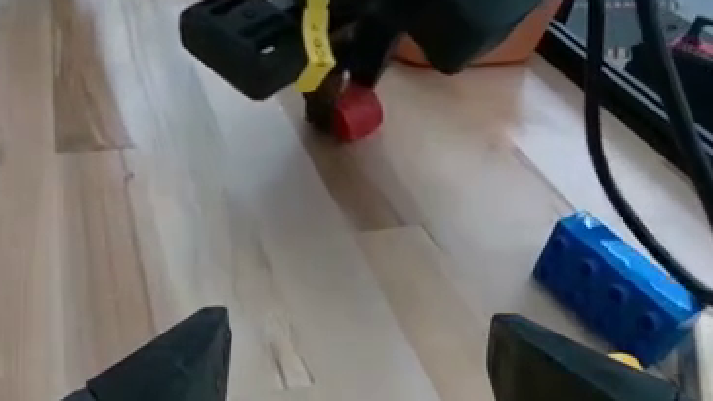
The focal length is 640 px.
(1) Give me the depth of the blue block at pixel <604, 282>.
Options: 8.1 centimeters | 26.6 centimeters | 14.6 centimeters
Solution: 26.6 centimeters
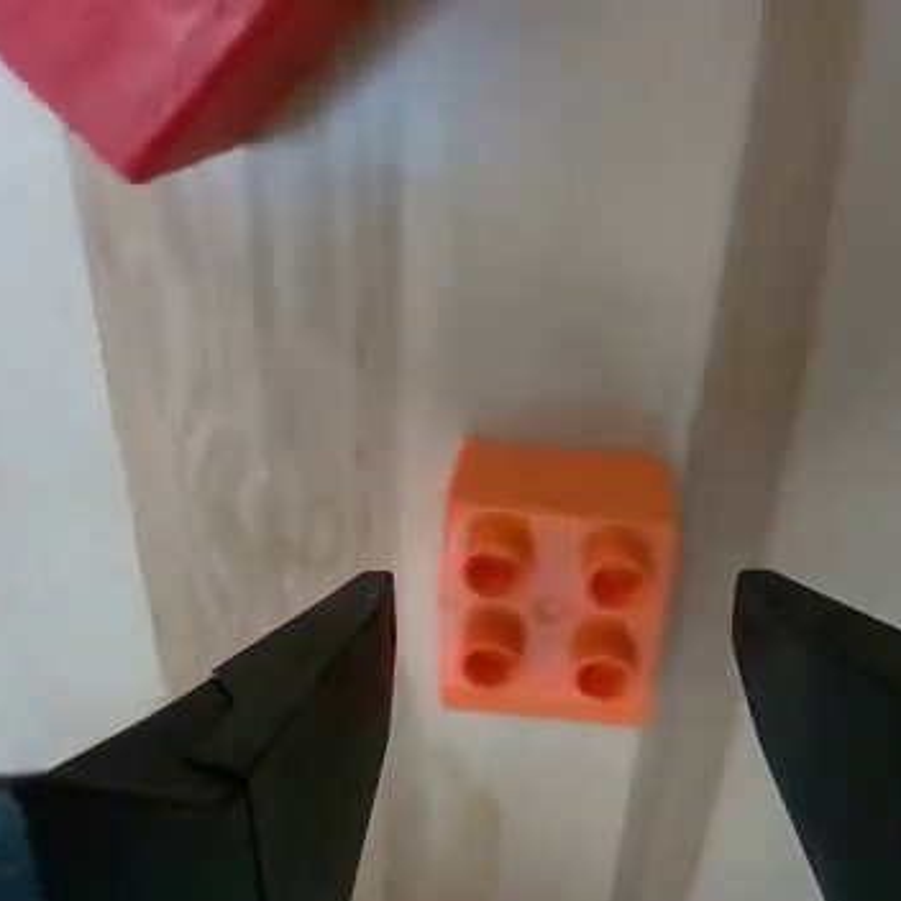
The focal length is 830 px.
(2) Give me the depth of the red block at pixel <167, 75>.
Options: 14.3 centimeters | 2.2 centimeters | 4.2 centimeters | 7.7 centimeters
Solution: 7.7 centimeters
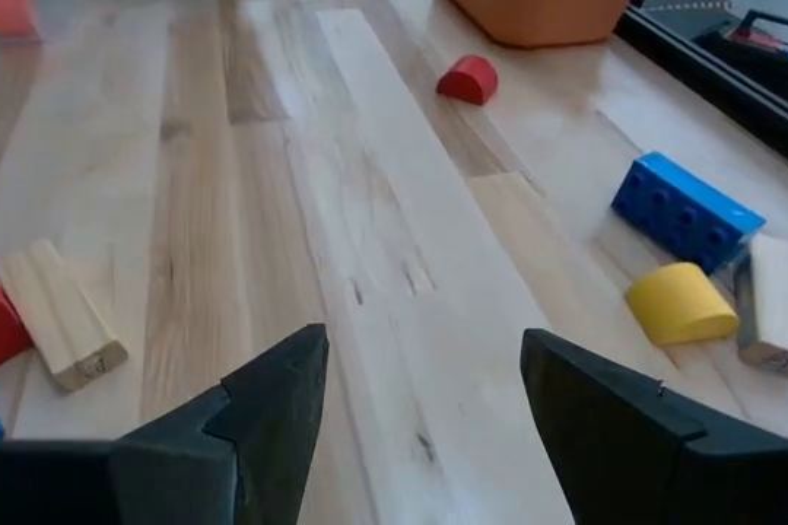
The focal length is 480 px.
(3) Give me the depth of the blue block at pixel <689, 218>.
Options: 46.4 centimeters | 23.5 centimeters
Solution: 23.5 centimeters
